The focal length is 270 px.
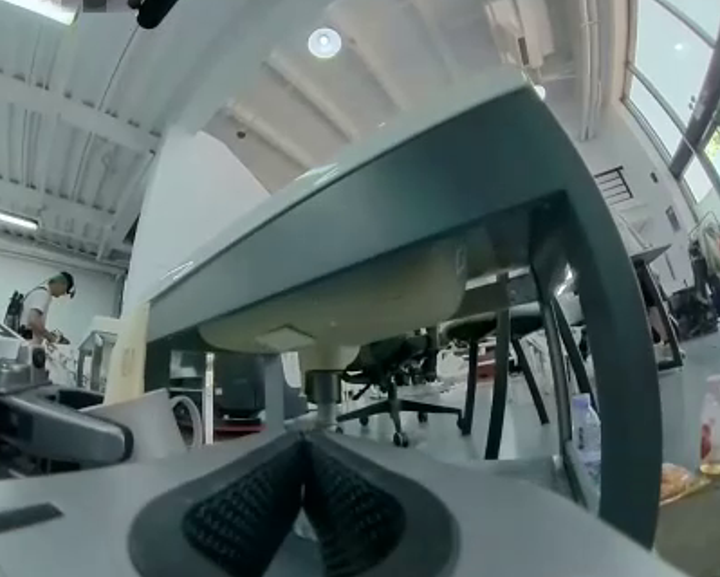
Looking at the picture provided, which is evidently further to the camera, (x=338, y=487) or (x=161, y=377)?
(x=161, y=377)

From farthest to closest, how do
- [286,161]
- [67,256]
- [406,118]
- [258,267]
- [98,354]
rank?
[286,161], [67,256], [98,354], [258,267], [406,118]

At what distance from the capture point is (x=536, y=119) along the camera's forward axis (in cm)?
14.1

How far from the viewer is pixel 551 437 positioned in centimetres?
85.8

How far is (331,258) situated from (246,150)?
22.169 ft

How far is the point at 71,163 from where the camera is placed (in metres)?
1.834

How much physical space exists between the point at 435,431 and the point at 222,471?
1.340 meters

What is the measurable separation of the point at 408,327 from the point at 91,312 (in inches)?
193.93

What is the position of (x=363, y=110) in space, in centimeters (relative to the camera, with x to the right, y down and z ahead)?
(19.4, -401.9, 564.8)

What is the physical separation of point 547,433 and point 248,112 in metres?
6.829

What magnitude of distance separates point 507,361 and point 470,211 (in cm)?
71.2

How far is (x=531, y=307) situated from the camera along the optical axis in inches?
30.99

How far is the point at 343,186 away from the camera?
0.213 meters

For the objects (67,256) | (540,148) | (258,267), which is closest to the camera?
(540,148)

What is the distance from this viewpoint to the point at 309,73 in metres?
4.551

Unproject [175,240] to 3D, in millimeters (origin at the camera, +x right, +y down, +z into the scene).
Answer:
(-1248, -346, 1594)

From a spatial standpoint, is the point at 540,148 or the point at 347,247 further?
the point at 347,247

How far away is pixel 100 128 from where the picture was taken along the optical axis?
1533mm

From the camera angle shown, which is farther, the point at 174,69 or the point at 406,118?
the point at 174,69

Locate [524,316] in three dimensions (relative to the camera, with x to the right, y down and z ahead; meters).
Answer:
(0.495, 0.079, 0.778)

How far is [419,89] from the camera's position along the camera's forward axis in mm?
5105

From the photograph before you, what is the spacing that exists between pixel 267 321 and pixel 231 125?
6.795 m

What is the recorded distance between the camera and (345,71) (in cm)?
465.8
